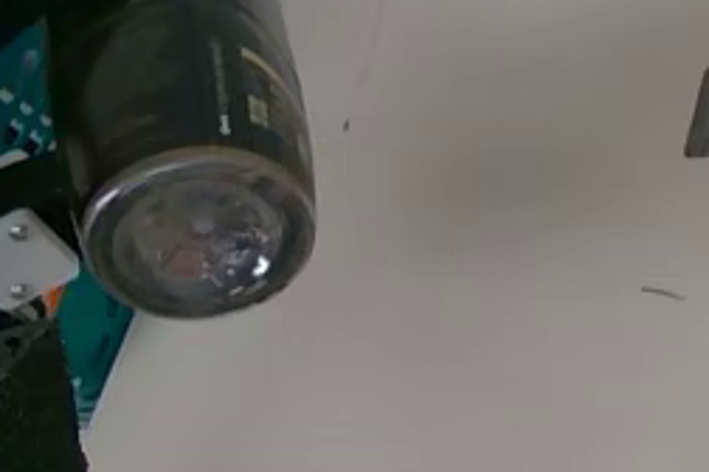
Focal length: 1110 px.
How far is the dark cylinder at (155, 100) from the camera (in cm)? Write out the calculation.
Real size ≈ 6.5 cm
Edges: (58, 120), (292, 72)
Size in the image = sqrt((292 - 58)^2 + (120 - 72)^2) = 239 px
Depth = focal length * real size / size in the image = 1110 * 6.5 / 239 = 30.2 cm
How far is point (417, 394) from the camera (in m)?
0.556
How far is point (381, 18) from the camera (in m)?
0.690
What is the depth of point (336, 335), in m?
0.604
